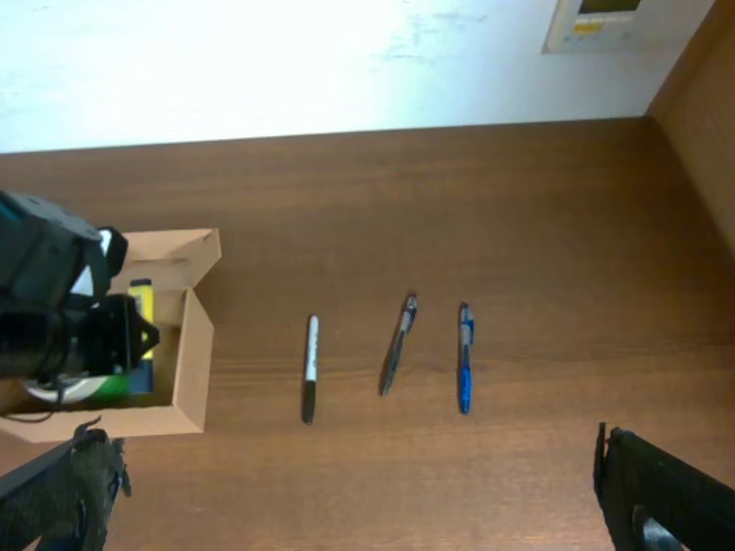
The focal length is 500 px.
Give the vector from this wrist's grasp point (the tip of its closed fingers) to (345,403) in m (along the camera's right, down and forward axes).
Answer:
(-0.024, 0.114, 0.482)

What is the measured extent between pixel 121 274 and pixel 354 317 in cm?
30.5

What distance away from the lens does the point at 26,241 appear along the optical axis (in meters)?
0.289

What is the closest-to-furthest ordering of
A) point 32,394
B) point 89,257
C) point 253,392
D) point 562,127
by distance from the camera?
point 89,257 → point 32,394 → point 253,392 → point 562,127

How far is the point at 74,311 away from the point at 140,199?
40.4cm

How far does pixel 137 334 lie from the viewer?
41.8 cm

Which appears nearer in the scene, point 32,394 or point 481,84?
point 32,394

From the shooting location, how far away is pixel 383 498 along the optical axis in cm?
52.3

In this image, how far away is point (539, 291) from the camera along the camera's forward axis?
2.162 feet

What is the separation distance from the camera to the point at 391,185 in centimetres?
75.4

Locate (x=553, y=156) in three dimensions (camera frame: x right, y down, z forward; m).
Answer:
(0.295, -0.188, 0.791)

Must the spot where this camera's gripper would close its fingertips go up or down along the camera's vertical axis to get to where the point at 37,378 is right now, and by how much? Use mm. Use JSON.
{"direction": "down", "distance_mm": 43}

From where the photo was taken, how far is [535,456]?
547 mm

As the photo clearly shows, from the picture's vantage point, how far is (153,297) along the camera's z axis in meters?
0.592

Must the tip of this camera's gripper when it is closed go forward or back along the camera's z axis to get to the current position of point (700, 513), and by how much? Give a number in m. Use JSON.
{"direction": "back", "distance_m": 0.026}

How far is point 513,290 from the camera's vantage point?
2.166ft

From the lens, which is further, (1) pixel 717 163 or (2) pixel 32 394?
(1) pixel 717 163

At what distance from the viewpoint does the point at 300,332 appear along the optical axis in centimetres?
62.4

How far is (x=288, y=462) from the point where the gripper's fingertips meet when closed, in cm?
48.5

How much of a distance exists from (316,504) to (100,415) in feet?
0.769

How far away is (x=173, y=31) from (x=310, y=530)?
628 mm

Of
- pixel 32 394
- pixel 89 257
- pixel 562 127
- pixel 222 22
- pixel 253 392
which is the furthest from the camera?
pixel 562 127

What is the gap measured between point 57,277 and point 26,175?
0.585 metres

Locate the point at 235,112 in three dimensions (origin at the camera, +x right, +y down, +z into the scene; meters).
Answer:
(-0.204, -0.252, 0.762)

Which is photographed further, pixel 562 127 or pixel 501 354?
pixel 562 127

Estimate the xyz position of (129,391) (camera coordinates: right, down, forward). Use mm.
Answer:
(-270, 131, 557)

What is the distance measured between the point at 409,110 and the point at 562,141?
255 millimetres
